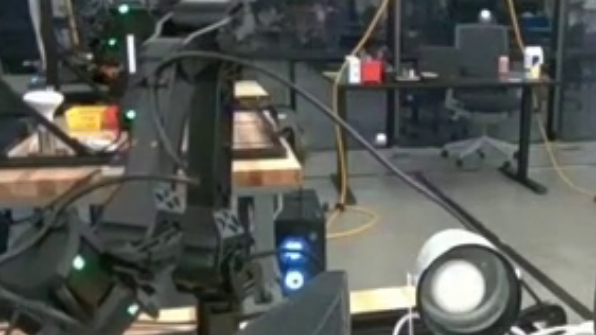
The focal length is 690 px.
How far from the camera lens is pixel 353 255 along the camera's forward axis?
3.499 meters

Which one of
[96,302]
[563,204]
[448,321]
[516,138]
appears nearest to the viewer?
[96,302]

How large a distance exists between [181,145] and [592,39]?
5.013 m

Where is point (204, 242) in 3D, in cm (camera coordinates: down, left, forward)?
(7.8, 9.3, 74.3)

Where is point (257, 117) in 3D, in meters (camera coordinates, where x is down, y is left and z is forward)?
(-0.166, 0.124, 2.395)

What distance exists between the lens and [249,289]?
0.812 meters

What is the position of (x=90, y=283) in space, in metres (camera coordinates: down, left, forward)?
(0.097, 0.169, 0.610)

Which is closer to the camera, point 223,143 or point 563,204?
point 223,143

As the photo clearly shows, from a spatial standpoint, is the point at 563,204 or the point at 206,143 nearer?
the point at 206,143

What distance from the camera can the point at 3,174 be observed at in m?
1.792

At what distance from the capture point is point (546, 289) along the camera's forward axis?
10.049 feet

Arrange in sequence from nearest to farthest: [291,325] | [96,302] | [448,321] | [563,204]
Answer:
[291,325]
[96,302]
[448,321]
[563,204]

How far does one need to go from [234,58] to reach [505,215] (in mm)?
3695

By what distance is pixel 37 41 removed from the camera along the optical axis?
390.1 centimetres

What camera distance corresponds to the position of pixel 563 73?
16.760ft

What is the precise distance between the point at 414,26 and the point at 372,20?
37.9 cm

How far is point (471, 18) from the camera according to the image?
16.286 ft

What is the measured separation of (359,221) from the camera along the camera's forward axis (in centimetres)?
405.3

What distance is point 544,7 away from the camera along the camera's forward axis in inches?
195.79

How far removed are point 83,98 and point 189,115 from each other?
5.316 ft

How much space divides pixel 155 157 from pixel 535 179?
4.547 meters

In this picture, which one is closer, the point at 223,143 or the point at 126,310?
the point at 126,310

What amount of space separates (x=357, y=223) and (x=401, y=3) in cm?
180.6
